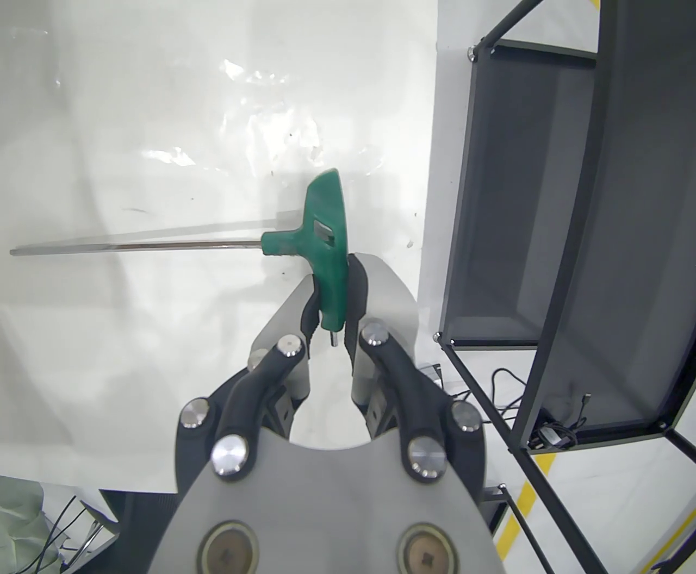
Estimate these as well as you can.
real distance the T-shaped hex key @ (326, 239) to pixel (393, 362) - 2.2 inches.
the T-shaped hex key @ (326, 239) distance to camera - 4.3 inches.
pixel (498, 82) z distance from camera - 22.4 inches.
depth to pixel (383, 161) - 4.8 inches.
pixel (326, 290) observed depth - 4.7 inches.
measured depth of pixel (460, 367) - 27.0 inches.
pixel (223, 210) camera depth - 5.1 inches.
